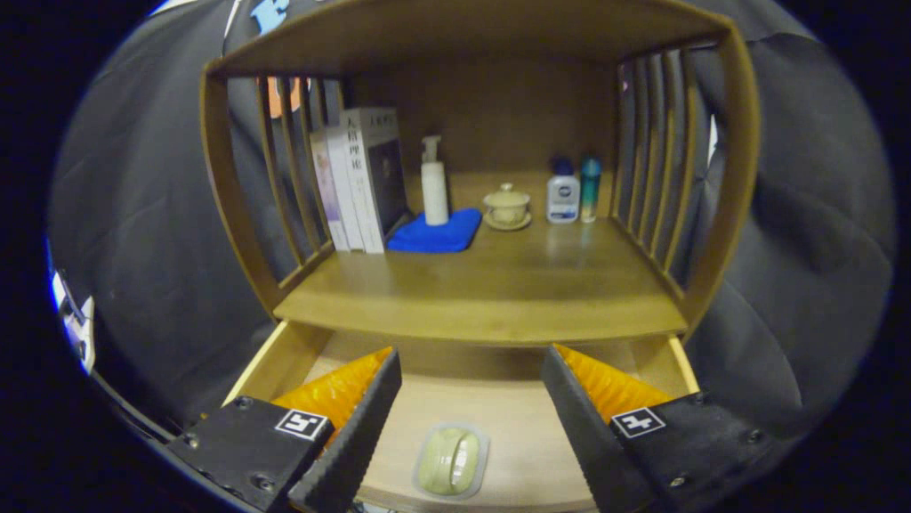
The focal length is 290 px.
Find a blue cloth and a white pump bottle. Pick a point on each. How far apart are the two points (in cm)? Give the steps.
Blue cloth: pixel (434, 232), depth ≈ 49.8 cm
White pump bottle: pixel (434, 182), depth ≈ 51.8 cm
Offset in the image plane ≈ 10.8 cm
Depth offset = 51.8 - 49.8 = 2.0 cm
Straight-line distance = √(offset in the image plane² + depth offset²) = √(10.8² + 2.0²) = 11.0 cm
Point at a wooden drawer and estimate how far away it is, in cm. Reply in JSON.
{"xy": [521, 414], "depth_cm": 27.6}
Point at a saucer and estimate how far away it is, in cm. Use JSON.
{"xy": [509, 224], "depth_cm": 51.2}
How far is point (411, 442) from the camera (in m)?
0.241
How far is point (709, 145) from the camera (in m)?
0.617
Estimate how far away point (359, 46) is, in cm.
27.6
